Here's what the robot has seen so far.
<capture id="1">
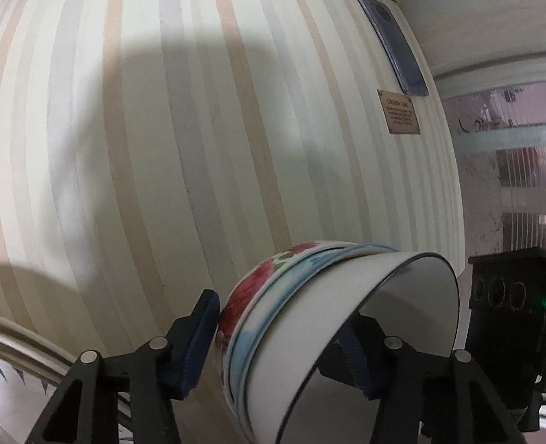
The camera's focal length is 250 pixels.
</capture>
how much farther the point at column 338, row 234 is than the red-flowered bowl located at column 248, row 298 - 8 cm
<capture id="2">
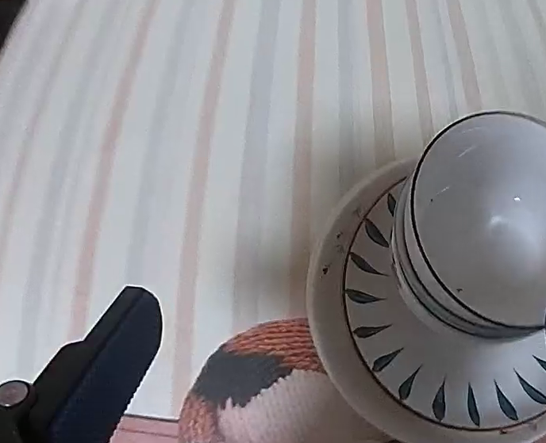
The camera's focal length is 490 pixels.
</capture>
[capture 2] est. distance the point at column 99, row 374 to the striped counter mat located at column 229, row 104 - 33 cm
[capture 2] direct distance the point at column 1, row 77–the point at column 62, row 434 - 46 cm
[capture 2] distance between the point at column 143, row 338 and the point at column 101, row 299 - 25 cm
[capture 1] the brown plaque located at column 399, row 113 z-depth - 23 cm
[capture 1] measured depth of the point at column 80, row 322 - 10 cm
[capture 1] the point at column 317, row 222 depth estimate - 17 cm
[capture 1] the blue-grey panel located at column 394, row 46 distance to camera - 23 cm
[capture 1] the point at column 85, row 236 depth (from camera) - 10 cm
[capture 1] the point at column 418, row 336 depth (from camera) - 11 cm
